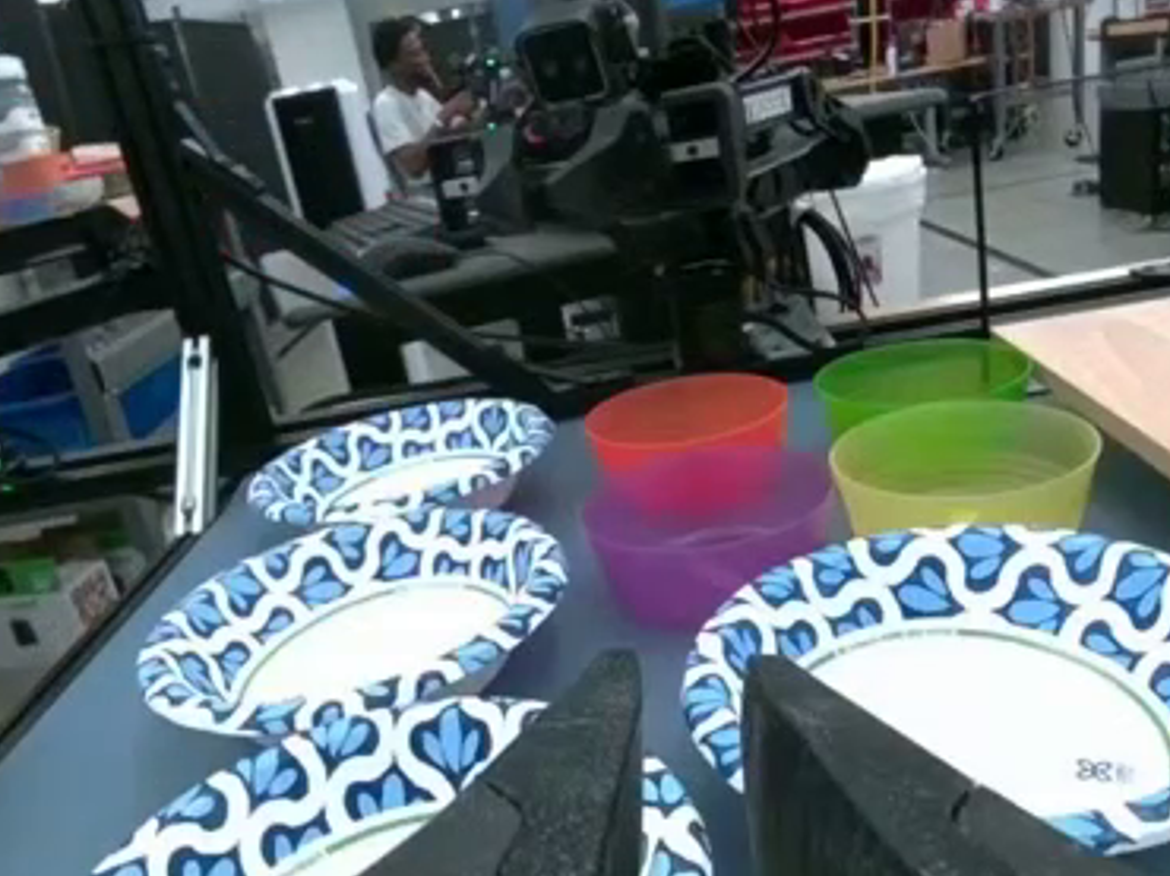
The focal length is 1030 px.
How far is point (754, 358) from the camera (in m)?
0.73
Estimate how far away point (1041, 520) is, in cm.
41.4
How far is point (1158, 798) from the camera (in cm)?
25.7
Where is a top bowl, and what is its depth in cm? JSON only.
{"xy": [681, 409], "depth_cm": 63.9}
